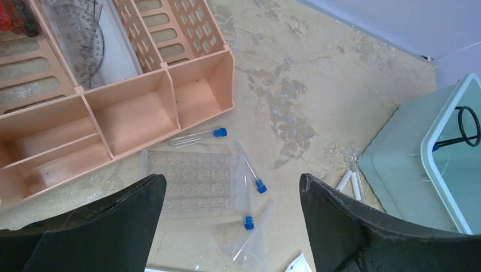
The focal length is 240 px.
the peach organizer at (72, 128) left or right of hand: left
the peach organizer forward separation from fingertips along the approach axis: 0.107 meters
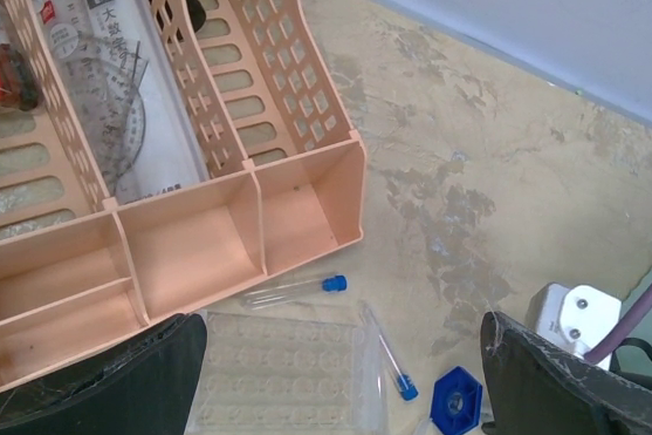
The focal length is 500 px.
the peach organizer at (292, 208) left or right of hand: left
the peach organizer forward separation from fingertips along the approach axis: 0.209 meters
